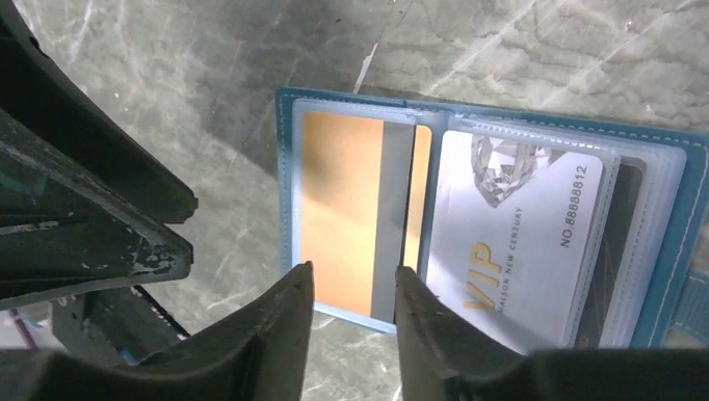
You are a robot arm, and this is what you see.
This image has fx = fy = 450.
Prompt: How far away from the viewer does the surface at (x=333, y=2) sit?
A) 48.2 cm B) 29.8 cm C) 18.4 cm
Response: C

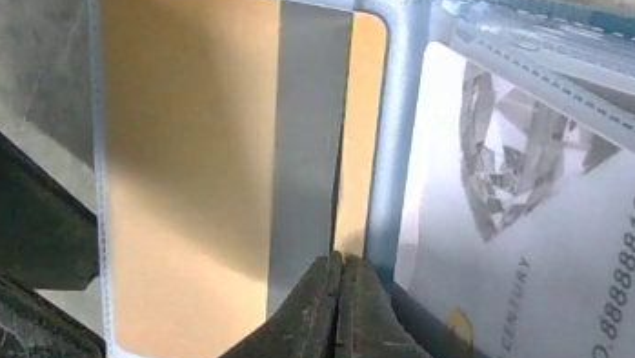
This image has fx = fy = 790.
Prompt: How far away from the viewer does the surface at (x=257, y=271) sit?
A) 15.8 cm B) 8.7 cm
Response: A

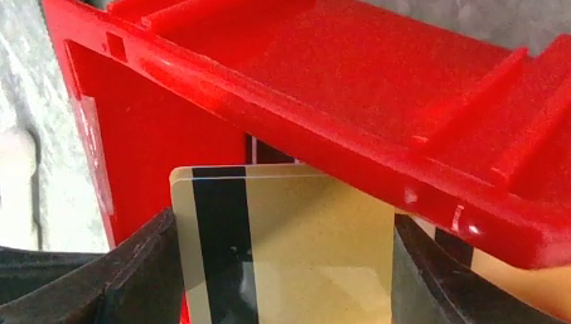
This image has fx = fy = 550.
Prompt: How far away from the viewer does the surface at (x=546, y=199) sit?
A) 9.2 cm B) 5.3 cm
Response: A

